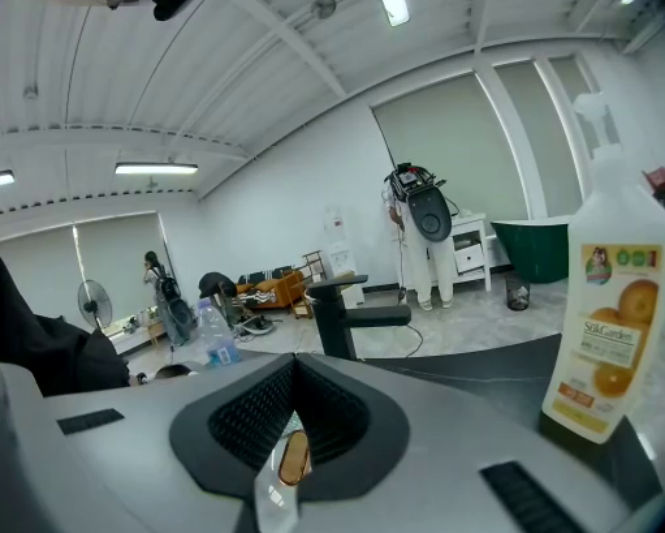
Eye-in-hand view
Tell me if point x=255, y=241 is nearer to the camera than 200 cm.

No.

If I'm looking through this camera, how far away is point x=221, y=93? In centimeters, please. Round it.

146

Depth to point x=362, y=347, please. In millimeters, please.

1666

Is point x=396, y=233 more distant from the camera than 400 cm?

No.

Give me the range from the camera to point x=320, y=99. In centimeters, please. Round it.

219

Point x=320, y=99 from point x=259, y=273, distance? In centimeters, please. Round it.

300

